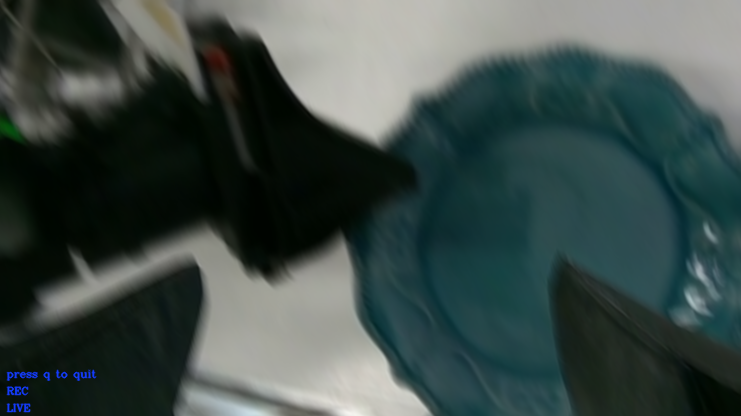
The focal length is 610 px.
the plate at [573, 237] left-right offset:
Right 100 mm
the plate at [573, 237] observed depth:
329 mm
